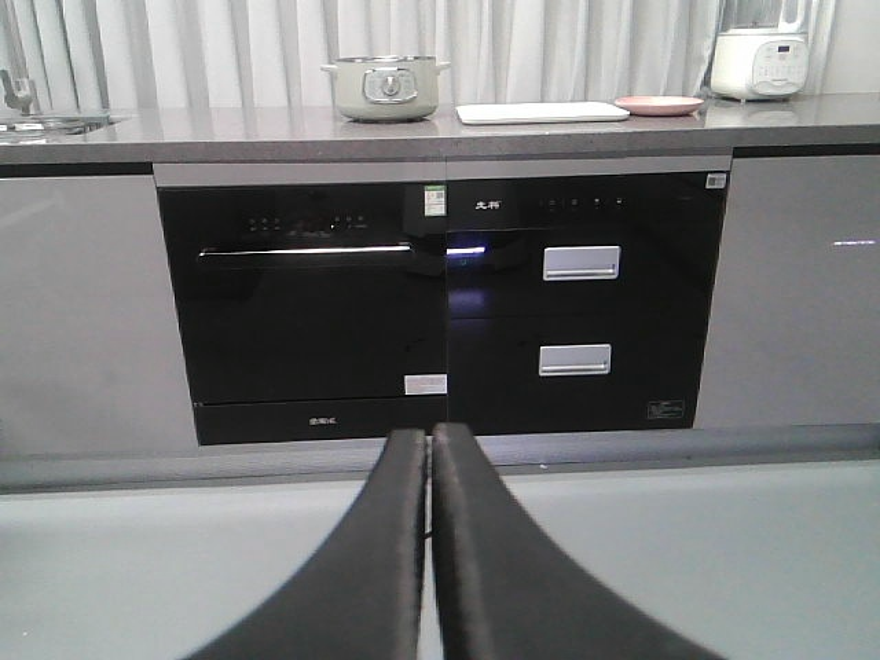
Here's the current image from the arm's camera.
To push the pink plate @ (655, 106) aside, should the gripper travel along the right or left part of the frame?
A: left B: right
Answer: B
Which half, bottom or top, does the pink plate @ (655, 106) occupy after the frame is given a three-quarter turn clockwise?
A: bottom B: top
Answer: B
